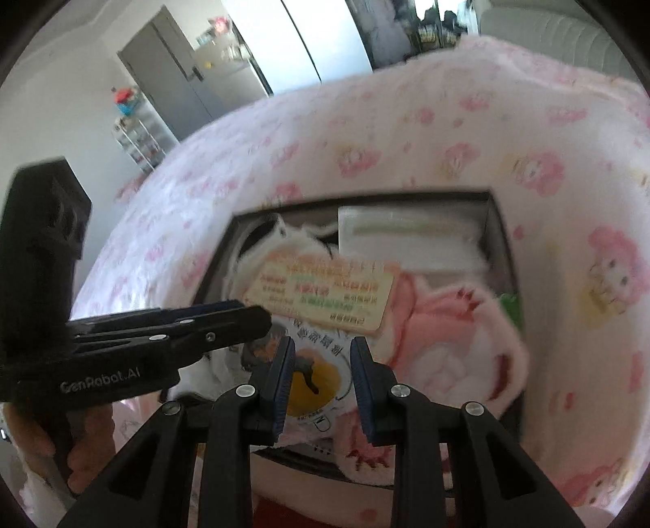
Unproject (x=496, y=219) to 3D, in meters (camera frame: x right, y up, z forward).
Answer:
(0.152, 0.052, 0.175)

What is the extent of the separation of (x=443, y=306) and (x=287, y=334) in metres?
0.095

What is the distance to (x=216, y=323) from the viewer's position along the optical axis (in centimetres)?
11.2

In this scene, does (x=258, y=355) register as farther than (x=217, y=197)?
No

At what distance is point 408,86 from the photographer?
0.531 metres

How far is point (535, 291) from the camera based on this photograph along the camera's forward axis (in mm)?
166

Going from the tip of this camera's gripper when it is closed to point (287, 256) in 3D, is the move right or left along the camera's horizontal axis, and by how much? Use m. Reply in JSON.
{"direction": "left", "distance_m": 0.029}

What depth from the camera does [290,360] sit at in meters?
0.103

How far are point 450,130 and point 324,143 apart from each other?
0.260 metres

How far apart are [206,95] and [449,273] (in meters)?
2.806

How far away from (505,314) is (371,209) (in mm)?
160

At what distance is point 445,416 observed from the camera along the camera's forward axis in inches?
2.52

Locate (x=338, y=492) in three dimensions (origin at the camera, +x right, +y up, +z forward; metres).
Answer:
(0.017, -0.221, 0.188)

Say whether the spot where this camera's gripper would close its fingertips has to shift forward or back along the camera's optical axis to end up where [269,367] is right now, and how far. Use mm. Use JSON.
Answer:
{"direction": "back", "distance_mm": 36}

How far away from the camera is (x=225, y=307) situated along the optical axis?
15.1cm

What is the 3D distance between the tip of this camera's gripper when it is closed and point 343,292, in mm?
42

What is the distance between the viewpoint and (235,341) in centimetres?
11.9

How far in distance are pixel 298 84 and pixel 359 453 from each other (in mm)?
2050

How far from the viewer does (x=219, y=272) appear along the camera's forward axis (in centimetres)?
26.8

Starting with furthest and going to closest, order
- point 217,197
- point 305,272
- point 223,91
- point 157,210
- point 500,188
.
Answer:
point 223,91
point 157,210
point 217,197
point 500,188
point 305,272

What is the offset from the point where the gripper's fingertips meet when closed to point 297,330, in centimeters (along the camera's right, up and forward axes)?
(-1.5, 0.5, 2.0)

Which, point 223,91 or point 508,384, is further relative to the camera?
point 223,91

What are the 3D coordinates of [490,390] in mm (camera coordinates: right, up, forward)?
(96, -63, 108)

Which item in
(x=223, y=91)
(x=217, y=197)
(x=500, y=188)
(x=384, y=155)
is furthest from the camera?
(x=223, y=91)

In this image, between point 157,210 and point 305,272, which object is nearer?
point 305,272

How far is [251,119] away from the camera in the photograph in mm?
842

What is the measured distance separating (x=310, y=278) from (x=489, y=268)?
0.450 feet
